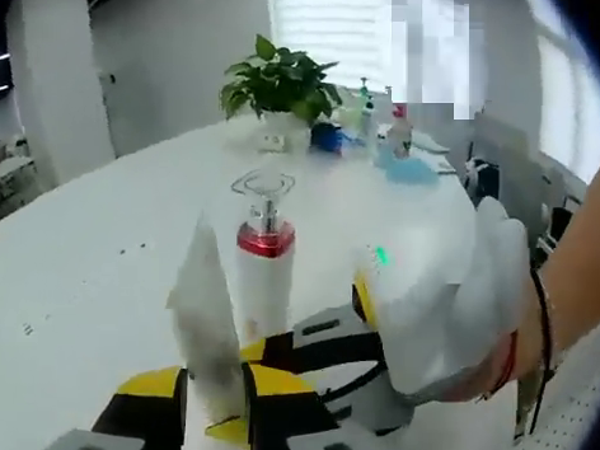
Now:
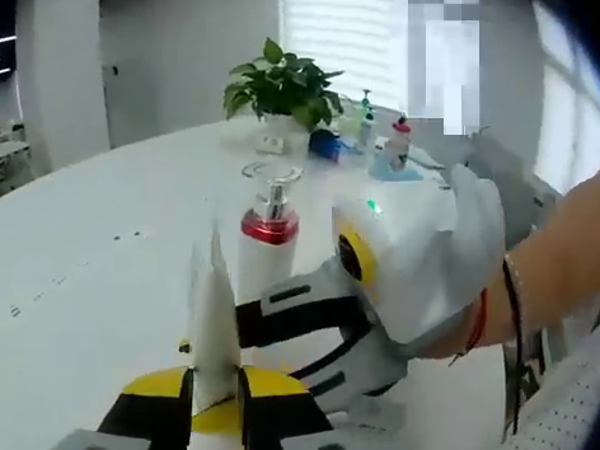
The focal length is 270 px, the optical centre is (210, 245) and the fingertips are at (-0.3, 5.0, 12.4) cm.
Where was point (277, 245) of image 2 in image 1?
[273, 259]
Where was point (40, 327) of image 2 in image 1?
[51, 344]
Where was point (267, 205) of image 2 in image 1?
[261, 218]
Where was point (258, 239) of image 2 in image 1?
[254, 253]
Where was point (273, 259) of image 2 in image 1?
[271, 272]
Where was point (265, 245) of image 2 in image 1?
[261, 259]
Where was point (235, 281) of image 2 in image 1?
[235, 292]
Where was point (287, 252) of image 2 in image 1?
[285, 265]
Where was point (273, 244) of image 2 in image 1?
[269, 258]
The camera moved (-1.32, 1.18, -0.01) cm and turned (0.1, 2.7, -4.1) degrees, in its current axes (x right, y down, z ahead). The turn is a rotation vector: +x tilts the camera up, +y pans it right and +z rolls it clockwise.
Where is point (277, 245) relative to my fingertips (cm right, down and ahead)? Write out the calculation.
Match in image 1: (273, 259)
Lens distortion: small
With the camera's turn undone = (273, 259) rotated by (-0.1, -2.7, 4.1) degrees = (259, 263)
Disparity in x = 259 - 277 = -18 px
Pixels from centre = 259 - 210 = 49 px
Depth = (focal length * move right - pixels from centre * move ahead) / disparity = (270 * (-1.32) - 49 * (-0.01)) / (-18) = (-356.4 - (-0.49)) / (-18) = -355.91 / (-18) = 19.8 cm
Right of the camera = (x - centre x) * depth / focal length = (277 - 210) * 19.8 / 270 = 4.9 cm
Down from the camera = (y - centre y) * depth / focal length = (245 - 245) * 19.8 / 270 = 0.0 cm
Offset = (right, down, depth) - fingertips = (4.9, 0.0, 19.8) - (-0.3, 5.0, 12.4) = (5.2, -5.0, 7.4) cm
Between the fingers? no
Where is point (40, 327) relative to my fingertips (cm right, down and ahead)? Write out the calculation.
Match in image 1: (51, 344)
Lens distortion: noticeable, but triangulation still works here
With the camera's turn undone = (51, 344) rotated by (-0.1, -2.7, 4.1) degrees = (26, 335)
Disparity in x = 26 - 40 = -14 px
Pixels from centre = 26 - 210 = -184 px
Depth = (focal length * move right - pixels from centre * move ahead) / disparity = (270 * (-1.32) - (-184) * (-0.01)) / (-14) = (-356.4 - 1.84) / (-14) = -358.24 / (-14) = 25.6 cm
Right of the camera: about -19.8 cm
Down from the camera: about 9.5 cm
Offset = (right, down, depth) - fingertips = (-19.8, 9.5, 25.6) - (-0.3, 5.0, 12.4) = (-19.5, 4.5, 13.2) cm
Between the fingers? no
